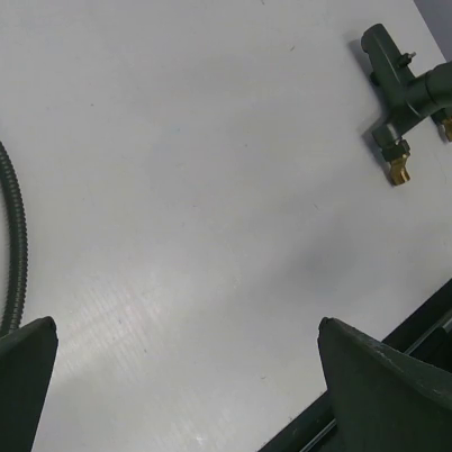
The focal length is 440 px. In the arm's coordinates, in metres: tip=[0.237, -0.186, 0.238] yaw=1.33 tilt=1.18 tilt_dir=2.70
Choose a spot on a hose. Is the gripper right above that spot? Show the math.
Hose: pixel (17, 263)
Spot straight below the gripper: (69, 363)
Error right in the picture ≈ -0.046 m
Error up in the picture ≈ 0.075 m
Picture right, in the arm's axes = (cos(yaw), sin(yaw)) = (cos(1.33), sin(1.33)) = (0.238, 0.971)
Picture up, in the arm's axes = (-sin(yaw), cos(yaw)) = (-0.971, 0.238)
Move = error right * picture right + error up * picture up = -0.046 * (0.238, 0.971) + 0.075 * (-0.971, 0.238) = (-0.084, -0.027) m
New position = tip + move = (0.237, -0.186) + (-0.084, -0.027) = (0.153, -0.213) m
Length of the move = sqrt((-0.084)^2 + (-0.027)^2) = 0.088 m
Lined up (within 0.02 m)? 0.088 >= 0.02, so no
